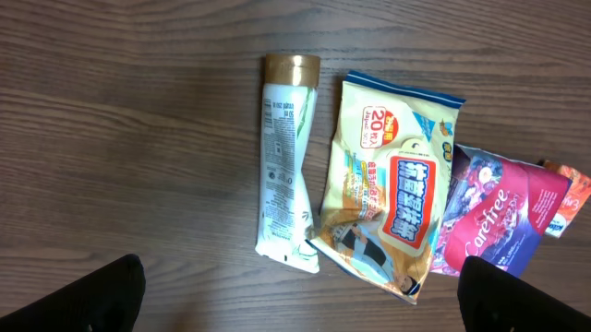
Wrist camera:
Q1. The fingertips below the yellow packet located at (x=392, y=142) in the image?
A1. Yes

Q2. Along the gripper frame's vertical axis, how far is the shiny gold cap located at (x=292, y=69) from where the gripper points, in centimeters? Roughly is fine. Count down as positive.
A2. -4

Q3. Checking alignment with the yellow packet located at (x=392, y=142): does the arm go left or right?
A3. right

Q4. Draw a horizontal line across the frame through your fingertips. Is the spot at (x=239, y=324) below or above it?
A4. Below

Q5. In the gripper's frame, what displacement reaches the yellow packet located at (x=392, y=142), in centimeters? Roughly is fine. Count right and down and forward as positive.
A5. (9, 3, 19)

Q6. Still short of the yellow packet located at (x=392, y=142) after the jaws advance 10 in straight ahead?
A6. No

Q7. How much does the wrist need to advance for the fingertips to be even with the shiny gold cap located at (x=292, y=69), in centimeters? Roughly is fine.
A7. 18

